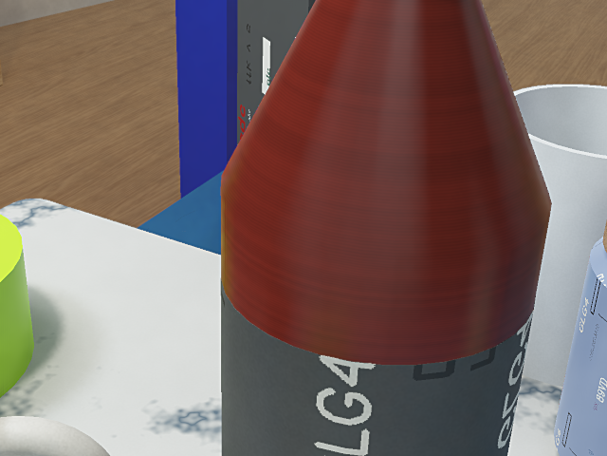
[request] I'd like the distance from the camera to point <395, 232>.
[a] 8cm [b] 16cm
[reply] [b] 16cm
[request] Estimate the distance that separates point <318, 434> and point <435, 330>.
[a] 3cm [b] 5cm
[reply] [a] 3cm
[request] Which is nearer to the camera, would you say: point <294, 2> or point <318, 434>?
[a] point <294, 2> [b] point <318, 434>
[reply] [b] point <318, 434>
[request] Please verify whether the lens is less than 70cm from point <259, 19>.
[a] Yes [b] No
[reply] [a] Yes
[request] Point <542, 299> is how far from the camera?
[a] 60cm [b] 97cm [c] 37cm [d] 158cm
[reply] [c] 37cm
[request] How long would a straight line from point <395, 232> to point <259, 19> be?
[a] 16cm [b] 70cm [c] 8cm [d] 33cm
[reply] [d] 33cm
